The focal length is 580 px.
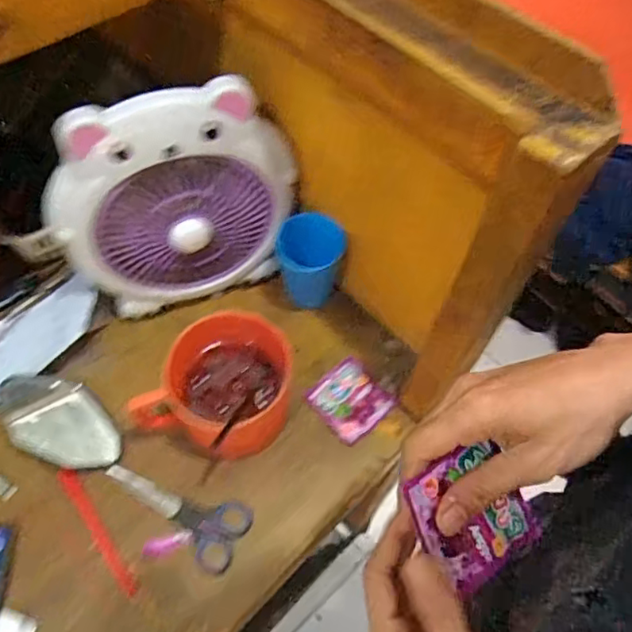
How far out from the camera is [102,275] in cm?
60.5

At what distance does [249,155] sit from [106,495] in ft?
1.178

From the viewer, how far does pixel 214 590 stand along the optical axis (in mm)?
562

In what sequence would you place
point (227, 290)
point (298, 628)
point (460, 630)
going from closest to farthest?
point (460, 630) < point (227, 290) < point (298, 628)

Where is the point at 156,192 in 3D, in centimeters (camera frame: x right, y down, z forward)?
(-15.4, -12.0, 55.1)

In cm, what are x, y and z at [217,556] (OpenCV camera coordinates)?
(-9.2, 22.1, 57.1)

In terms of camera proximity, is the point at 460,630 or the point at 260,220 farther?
the point at 260,220

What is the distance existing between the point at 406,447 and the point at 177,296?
1.317 ft

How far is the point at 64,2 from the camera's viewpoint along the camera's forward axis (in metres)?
0.427

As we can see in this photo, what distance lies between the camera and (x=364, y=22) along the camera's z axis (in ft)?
1.226

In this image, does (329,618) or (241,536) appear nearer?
(241,536)

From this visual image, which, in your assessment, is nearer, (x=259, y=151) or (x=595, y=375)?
(x=595, y=375)

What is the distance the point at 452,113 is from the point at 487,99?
2.7cm

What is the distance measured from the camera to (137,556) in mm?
567

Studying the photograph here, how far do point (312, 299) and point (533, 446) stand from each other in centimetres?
41.8

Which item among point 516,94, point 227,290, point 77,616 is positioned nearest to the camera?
point 516,94

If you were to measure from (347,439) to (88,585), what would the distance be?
27.8 cm

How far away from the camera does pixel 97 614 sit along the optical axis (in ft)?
1.820

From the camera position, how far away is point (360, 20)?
37.3 cm

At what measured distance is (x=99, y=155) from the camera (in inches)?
19.81

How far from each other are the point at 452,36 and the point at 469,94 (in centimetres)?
5.6

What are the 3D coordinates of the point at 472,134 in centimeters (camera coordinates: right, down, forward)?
(10.2, -11.8, 36.8)

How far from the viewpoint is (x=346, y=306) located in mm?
722
